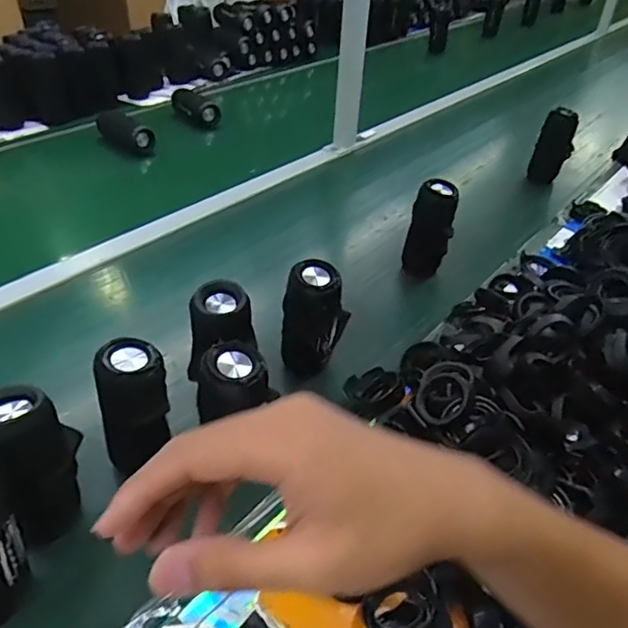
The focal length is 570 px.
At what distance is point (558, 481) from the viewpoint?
53.3 centimetres

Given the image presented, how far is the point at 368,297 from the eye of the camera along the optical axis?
1014 mm

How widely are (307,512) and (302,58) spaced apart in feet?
6.831

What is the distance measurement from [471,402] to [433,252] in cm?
39.2

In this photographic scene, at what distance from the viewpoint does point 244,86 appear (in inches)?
73.11

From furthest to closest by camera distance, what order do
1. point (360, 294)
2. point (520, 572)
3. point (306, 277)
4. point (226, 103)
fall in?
point (226, 103)
point (360, 294)
point (306, 277)
point (520, 572)

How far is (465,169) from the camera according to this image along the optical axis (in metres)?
1.376

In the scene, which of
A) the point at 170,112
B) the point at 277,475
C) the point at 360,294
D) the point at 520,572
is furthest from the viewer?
the point at 170,112

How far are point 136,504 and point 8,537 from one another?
0.952ft

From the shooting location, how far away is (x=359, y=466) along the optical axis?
9.67 inches

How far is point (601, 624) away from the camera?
300 millimetres

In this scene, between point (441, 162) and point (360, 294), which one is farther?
point (441, 162)

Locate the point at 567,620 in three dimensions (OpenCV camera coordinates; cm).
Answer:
(13.5, 16.3, 30.1)

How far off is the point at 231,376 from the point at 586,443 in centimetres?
37.5

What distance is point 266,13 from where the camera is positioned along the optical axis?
1.867 metres

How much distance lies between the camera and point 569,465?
0.568m

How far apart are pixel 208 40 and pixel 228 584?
6.453ft

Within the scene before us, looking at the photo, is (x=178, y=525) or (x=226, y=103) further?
(x=226, y=103)

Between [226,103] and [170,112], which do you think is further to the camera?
[226,103]

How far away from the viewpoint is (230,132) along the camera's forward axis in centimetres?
185.5

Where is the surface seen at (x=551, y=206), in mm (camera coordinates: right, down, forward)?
(553, -250, 1317)

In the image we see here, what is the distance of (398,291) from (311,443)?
2.436 feet

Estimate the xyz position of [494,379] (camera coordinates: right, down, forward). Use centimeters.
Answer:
(19.2, 7.0, 60.3)
